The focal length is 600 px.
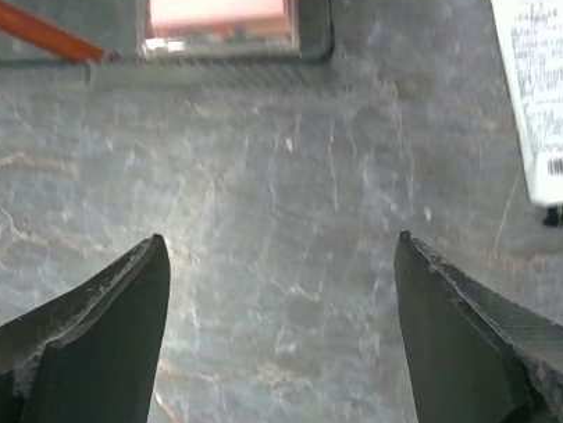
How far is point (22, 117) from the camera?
31.4cm

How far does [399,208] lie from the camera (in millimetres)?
279

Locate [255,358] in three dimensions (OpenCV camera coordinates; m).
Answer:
(-0.012, 0.069, 0.288)

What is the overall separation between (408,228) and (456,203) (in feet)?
0.08

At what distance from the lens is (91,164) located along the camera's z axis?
30.6cm

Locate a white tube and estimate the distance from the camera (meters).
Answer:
(545, 70), 0.257 meters

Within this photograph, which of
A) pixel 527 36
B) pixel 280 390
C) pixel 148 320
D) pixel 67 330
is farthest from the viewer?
pixel 280 390

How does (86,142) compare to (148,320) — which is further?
(86,142)

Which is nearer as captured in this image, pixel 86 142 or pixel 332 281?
pixel 332 281

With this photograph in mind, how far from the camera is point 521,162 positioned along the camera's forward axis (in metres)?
0.27

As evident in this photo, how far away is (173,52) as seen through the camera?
0.781ft

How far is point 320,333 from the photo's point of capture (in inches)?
11.14

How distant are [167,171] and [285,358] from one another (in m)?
0.11

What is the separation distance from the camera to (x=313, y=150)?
0.29 meters

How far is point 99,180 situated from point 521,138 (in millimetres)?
203

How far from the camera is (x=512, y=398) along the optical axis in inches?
2.89

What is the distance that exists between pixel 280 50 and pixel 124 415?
0.16 meters

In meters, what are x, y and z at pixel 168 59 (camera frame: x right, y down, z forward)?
(-0.046, -0.062, 0.243)
